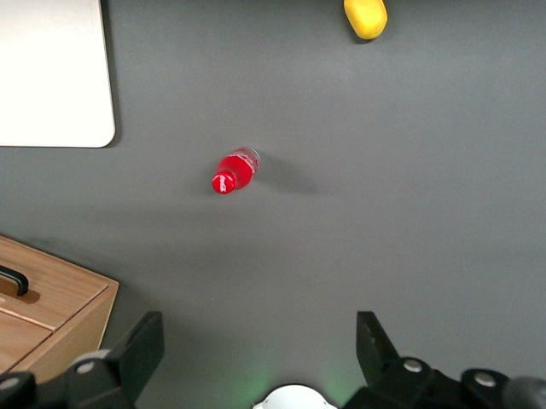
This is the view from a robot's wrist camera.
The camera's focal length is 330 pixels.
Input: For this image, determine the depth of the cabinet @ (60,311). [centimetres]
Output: 52.6cm
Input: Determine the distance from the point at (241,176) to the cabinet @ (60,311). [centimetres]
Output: 37.8cm
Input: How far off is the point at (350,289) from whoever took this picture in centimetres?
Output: 64.7cm
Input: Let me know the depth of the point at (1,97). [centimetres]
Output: 57.1cm
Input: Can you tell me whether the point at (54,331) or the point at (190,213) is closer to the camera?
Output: the point at (54,331)
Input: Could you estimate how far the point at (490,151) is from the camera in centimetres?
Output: 56.4cm
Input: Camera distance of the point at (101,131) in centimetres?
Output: 57.9cm
